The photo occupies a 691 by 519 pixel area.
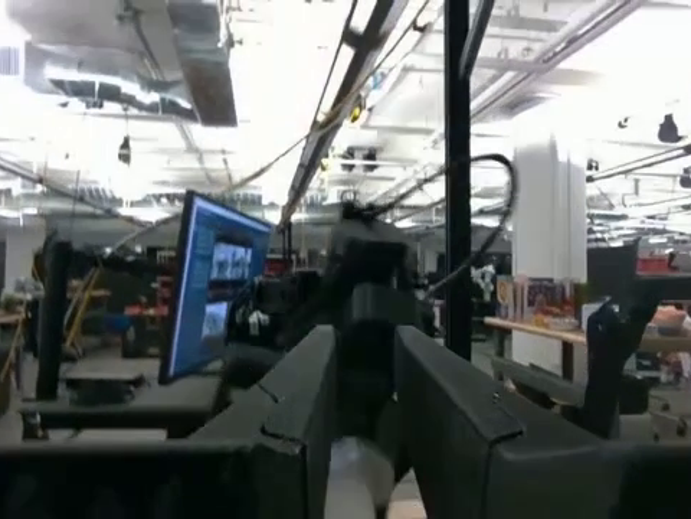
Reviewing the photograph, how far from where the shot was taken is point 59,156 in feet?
15.688

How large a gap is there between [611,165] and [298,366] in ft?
18.969

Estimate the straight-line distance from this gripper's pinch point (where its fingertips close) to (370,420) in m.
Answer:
0.199

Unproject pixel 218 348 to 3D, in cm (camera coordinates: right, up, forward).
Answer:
(-35.7, -24.8, 128.7)

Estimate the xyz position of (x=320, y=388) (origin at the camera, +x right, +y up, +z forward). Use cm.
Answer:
(-0.4, -2.0, 7.2)

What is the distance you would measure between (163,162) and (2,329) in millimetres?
2365

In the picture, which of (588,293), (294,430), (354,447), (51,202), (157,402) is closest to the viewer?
(294,430)

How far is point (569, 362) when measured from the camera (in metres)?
3.169

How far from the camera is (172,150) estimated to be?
4970 mm

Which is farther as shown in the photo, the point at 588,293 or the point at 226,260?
the point at 588,293

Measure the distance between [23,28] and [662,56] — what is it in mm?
4915

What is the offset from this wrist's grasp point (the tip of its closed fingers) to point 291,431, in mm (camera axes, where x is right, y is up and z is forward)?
(-12, -2, -50)

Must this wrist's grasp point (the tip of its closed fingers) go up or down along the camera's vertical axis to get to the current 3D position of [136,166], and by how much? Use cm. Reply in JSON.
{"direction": "up", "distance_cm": 104.7}

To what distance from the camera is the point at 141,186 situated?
202.32 inches

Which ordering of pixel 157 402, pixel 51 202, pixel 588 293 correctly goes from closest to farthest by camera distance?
pixel 157 402 → pixel 588 293 → pixel 51 202

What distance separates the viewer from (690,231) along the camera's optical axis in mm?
5030

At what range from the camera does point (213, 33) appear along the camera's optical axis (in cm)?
297.5

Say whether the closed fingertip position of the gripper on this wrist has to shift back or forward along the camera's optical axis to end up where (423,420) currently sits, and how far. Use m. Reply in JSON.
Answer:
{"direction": "back", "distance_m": 0.029}

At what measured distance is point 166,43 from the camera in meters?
3.409

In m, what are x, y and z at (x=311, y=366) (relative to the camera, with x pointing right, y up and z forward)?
(-0.006, -0.019, 0.080)

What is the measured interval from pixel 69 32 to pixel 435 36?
2709 mm

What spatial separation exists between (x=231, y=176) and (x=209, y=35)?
7.847ft

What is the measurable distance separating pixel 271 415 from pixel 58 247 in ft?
4.227

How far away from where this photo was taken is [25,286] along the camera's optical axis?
4.791m

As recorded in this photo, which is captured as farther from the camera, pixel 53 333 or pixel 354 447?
pixel 53 333

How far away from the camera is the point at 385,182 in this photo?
5529 millimetres
